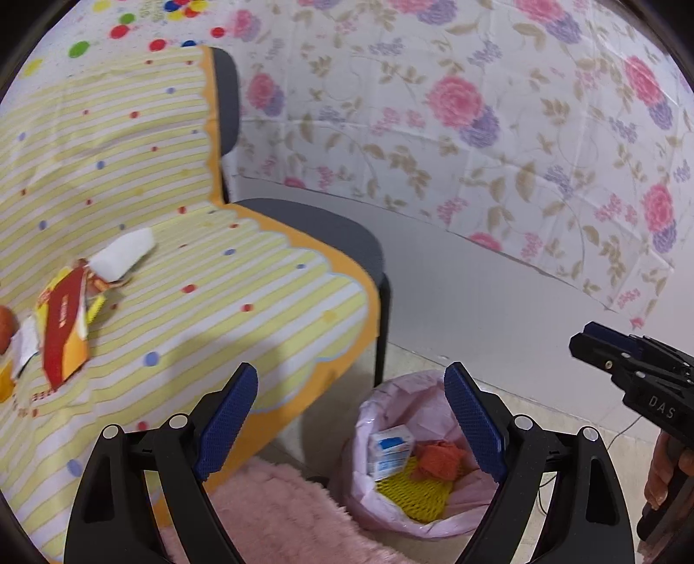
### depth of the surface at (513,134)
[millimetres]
Approximately 358 millimetres.

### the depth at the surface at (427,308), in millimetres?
Estimated at 678 millimetres.

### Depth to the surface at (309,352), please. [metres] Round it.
I'd estimate 0.22 metres.

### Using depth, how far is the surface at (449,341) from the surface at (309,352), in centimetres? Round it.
Roughly 58 centimetres.

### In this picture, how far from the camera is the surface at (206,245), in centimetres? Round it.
It's about 32 centimetres away.

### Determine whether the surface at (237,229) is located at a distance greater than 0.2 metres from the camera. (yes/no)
yes

